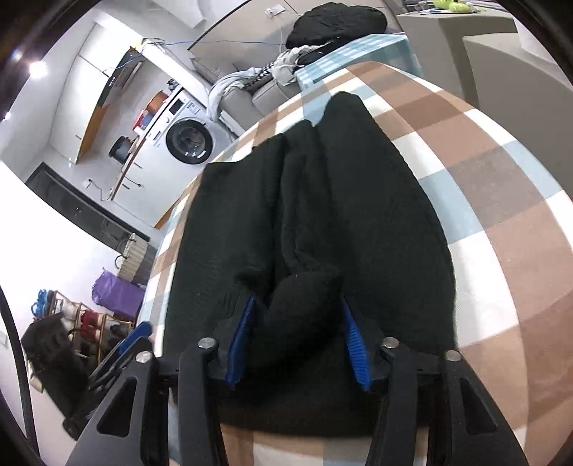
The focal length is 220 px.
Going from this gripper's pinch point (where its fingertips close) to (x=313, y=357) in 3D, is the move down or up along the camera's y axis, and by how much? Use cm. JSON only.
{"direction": "down", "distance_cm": 3.1}

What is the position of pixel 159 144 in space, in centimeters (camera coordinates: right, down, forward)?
(-129.6, -97.3, 159.4)

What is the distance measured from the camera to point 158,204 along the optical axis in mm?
2224

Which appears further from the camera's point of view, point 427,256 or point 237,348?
point 427,256

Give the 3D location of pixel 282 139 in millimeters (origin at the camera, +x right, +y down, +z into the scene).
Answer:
(-20, -146, 271)

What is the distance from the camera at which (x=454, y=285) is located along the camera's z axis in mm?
102

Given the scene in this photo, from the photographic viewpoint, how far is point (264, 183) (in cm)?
22.8

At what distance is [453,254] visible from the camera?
111mm

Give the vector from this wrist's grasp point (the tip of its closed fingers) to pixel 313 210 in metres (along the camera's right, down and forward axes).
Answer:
(0.013, -0.067, 0.048)

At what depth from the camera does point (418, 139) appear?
0.166 meters

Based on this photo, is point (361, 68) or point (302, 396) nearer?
point (302, 396)

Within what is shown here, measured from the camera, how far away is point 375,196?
0.155 meters

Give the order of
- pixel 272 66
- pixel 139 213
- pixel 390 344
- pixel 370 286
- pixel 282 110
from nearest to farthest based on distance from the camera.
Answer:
1. pixel 390 344
2. pixel 370 286
3. pixel 282 110
4. pixel 272 66
5. pixel 139 213

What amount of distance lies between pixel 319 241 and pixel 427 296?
85mm

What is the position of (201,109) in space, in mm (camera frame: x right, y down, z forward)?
(-785, -1132, 1416)

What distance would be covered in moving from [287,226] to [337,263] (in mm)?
54

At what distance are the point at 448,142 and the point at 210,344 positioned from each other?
22.4 centimetres

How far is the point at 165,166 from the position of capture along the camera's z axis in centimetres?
182.6

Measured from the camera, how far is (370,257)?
13.8cm

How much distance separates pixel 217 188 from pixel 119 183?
8.652ft

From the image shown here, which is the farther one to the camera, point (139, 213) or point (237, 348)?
point (139, 213)

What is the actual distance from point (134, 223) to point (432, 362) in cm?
308.0

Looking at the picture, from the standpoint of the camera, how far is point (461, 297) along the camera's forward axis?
97mm

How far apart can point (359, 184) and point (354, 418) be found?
167 mm

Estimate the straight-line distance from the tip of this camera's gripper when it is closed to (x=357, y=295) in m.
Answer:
0.037

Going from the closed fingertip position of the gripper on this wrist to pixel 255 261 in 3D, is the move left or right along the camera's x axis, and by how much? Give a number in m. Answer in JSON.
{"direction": "left", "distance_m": 0.036}

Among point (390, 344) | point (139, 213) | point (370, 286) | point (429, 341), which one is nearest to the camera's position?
point (390, 344)
